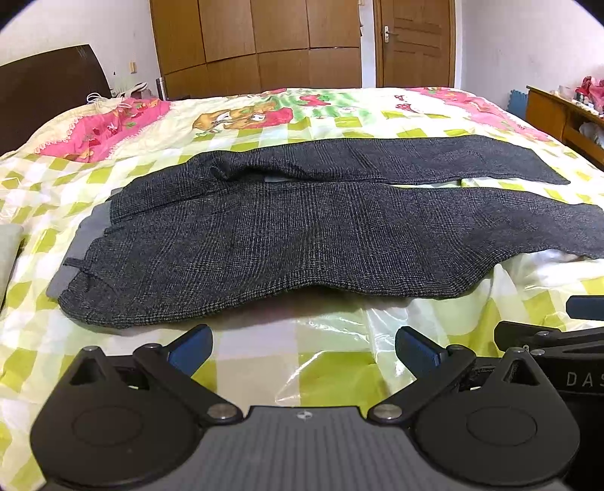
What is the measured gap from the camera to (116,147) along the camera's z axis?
1.987 ft

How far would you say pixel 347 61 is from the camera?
1.814 meters

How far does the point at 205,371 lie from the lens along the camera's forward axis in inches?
6.67

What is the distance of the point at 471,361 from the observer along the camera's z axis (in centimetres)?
7.9

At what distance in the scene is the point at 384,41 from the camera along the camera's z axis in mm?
2040

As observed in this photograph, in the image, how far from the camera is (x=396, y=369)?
17.1cm

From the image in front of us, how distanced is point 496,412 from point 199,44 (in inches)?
98.78

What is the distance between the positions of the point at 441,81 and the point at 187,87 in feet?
8.205

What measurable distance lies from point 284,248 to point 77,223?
1.176 ft

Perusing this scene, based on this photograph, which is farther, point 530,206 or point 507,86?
point 507,86

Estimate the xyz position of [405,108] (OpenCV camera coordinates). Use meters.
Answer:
(0.272, -0.414, 0.648)

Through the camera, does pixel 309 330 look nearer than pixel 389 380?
No

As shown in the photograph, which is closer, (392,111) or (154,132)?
(392,111)

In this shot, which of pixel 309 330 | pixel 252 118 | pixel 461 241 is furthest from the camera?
pixel 252 118

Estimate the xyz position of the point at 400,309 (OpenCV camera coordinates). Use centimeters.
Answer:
(7.2, 3.6, 20.2)

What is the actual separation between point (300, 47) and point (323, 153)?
196.1 cm

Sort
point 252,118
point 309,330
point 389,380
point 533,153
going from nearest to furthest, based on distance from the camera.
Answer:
point 389,380, point 309,330, point 533,153, point 252,118

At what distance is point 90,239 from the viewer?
286 millimetres

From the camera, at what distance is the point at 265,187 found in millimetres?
331

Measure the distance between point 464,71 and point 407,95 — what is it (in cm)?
241.8

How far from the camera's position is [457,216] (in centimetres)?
29.4

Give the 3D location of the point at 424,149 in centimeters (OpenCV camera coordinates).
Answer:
(20.6, -19.4, 42.8)

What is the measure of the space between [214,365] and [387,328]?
0.123 metres
